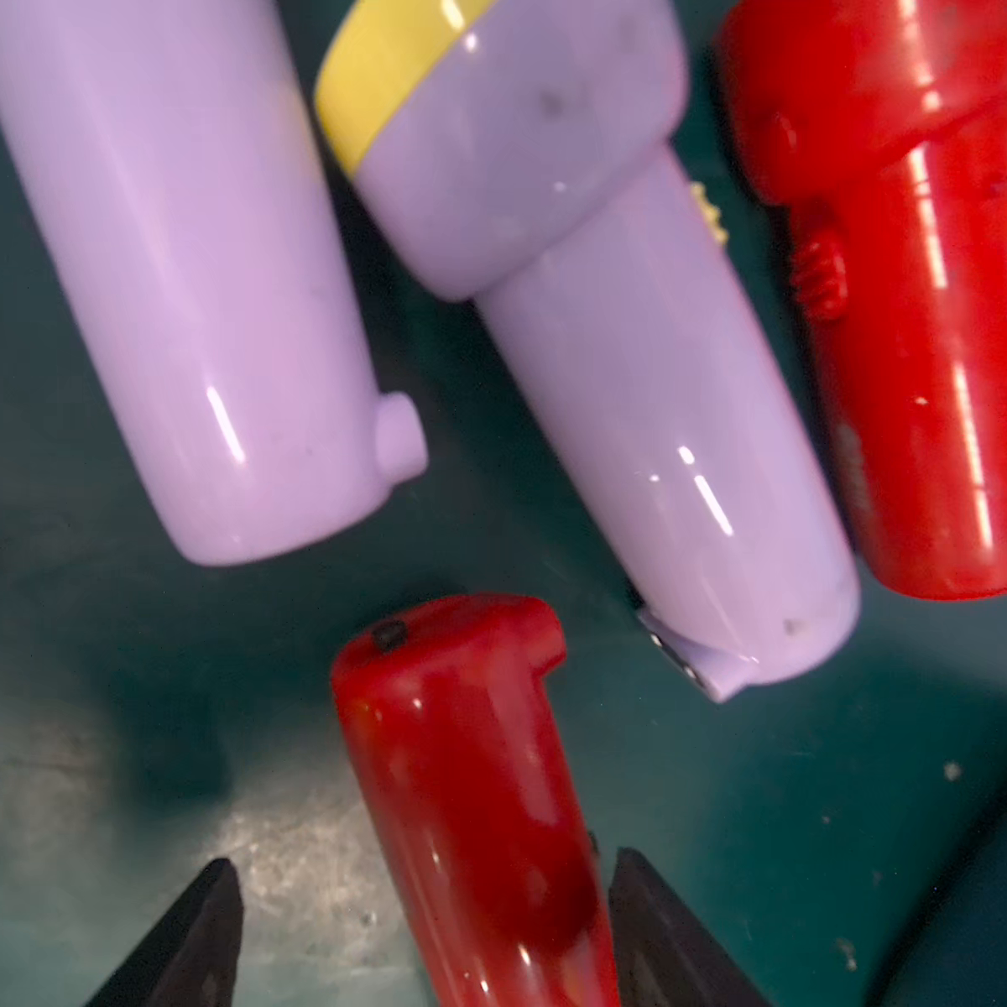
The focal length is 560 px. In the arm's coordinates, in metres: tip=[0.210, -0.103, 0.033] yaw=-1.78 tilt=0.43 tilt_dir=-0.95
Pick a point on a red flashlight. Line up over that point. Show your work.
Red flashlight: pixel (458, 760)
Going straight down, the gripper lands at: (423, 852)
Offset right in the image ~ 0.003 m
Offset up in the image ~ 0.020 m
Image right, in the arm's axes = (cos(yaw), sin(yaw)) = (cos(-1.78), sin(-1.78)) = (-0.208, -0.978)
Image up, in the arm's axes = (-sin(yaw), cos(yaw)) = (0.978, -0.208)
Move = offset right * image right + offset up * image up = 0.003 * (-0.208, -0.978) + 0.020 * (0.978, -0.208) = (0.019, -0.007) m
Target = tip + move = (0.210, -0.103) + (0.019, -0.007) = (0.229, -0.110) m
Length of the move = sqrt(0.019**2 + (-0.007)**2) = 0.02025 m
Lined up already (within 0.02 m)? 0.02025 >= 0.02, so no
